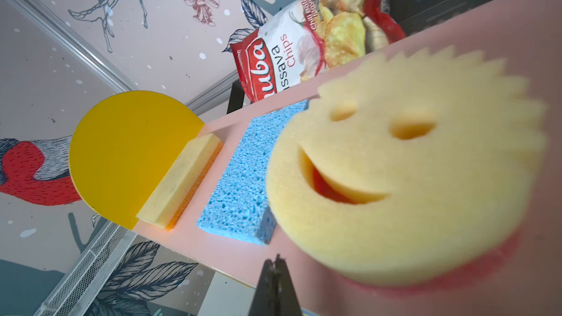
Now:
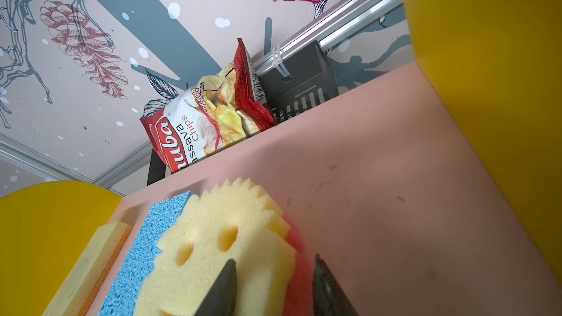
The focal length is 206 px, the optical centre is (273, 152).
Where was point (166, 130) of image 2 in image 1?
[259, 54]
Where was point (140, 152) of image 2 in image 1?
[219, 87]
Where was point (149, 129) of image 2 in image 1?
[237, 55]
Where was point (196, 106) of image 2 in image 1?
[302, 21]
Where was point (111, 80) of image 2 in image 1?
[204, 2]
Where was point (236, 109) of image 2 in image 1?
[364, 15]
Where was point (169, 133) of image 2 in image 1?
[261, 58]
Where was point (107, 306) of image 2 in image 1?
[215, 201]
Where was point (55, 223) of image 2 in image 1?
[152, 131]
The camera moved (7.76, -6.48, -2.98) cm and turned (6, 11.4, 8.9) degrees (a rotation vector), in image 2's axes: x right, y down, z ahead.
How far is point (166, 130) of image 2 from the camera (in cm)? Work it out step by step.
Match in image 1: (259, 54)
Lens distortion: small, but non-square pixels can throw off triangulation
Estimated depth ≈ 35.3 cm
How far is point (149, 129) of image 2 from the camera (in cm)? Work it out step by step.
Match in image 1: (237, 55)
Lens distortion: small, but non-square pixels can throw off triangulation
Estimated depth ≈ 39.3 cm
